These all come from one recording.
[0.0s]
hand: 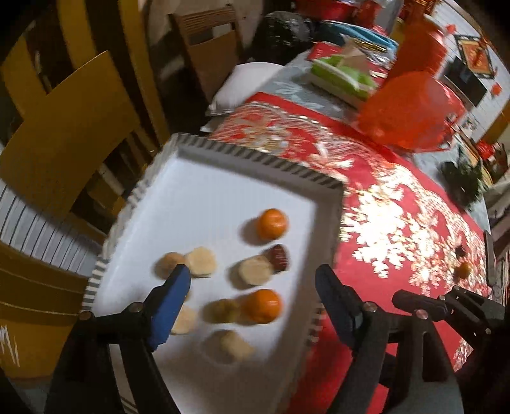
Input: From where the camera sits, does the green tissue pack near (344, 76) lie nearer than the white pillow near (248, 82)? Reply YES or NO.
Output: YES
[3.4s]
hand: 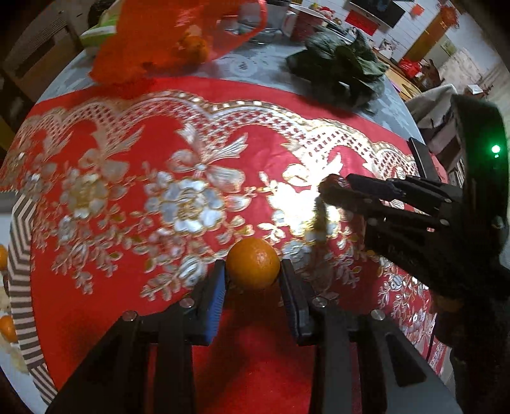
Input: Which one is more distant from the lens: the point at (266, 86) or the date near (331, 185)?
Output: the point at (266, 86)
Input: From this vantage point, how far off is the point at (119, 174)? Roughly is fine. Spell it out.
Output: fourteen centimetres
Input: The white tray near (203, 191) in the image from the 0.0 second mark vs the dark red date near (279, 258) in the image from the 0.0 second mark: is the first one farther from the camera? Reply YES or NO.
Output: YES
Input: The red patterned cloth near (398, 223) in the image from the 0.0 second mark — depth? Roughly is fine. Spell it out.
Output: twenty-four centimetres
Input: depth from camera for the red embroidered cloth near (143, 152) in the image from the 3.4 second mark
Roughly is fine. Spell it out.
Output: sixteen centimetres
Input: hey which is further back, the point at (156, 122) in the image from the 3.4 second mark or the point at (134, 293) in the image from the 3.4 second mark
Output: the point at (156, 122) in the image from the 3.4 second mark
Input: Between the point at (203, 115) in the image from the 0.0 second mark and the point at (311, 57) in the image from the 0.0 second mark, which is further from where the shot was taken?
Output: the point at (203, 115) in the image from the 0.0 second mark
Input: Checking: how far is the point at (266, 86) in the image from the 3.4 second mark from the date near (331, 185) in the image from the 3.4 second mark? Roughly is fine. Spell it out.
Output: sixteen centimetres
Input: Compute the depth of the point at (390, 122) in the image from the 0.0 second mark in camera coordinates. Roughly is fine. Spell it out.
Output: twenty-six centimetres
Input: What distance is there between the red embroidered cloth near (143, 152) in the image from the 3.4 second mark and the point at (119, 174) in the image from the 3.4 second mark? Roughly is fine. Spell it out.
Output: three centimetres
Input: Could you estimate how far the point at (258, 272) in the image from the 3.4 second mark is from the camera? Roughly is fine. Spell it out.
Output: ten centimetres
